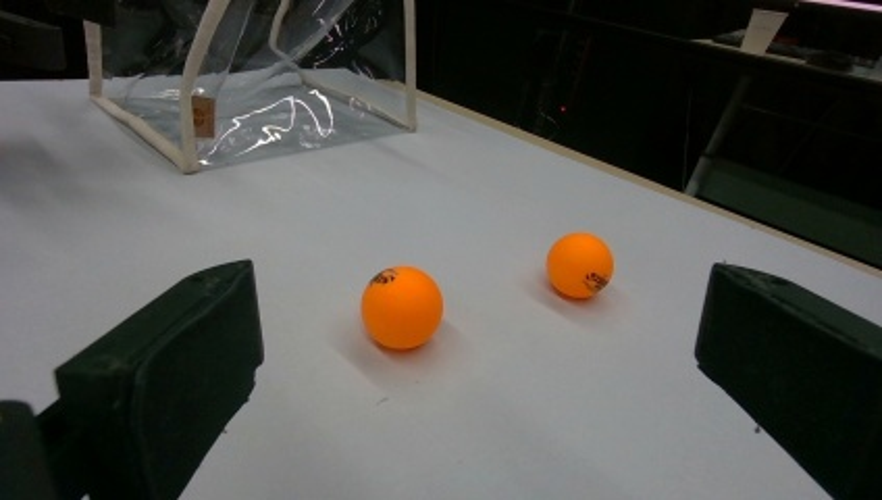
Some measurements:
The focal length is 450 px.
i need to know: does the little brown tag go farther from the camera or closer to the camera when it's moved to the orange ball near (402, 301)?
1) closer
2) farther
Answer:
1)
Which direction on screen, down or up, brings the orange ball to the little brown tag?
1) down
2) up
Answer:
2)
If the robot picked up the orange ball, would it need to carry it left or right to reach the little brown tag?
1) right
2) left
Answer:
2)
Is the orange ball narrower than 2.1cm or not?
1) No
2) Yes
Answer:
1)
